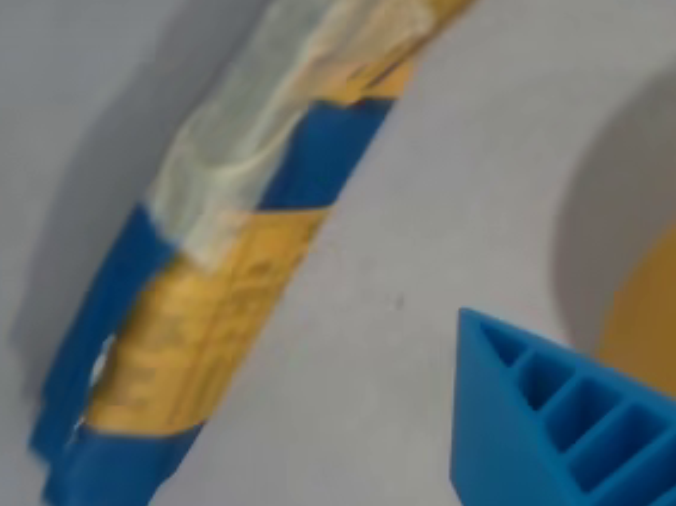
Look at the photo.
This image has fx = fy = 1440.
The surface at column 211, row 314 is 3.2cm above the work surface.
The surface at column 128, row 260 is 2.8cm above the work surface.
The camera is 27.7cm above the work surface.
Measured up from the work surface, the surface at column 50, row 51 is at 0.0cm.
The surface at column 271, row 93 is 3.5cm above the work surface.
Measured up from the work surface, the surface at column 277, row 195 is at 3.0cm.
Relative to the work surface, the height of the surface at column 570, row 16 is 0.0cm.
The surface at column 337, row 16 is 3.5cm above the work surface.
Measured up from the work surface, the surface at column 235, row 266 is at 3.2cm.
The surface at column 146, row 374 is 3.5cm above the work surface.
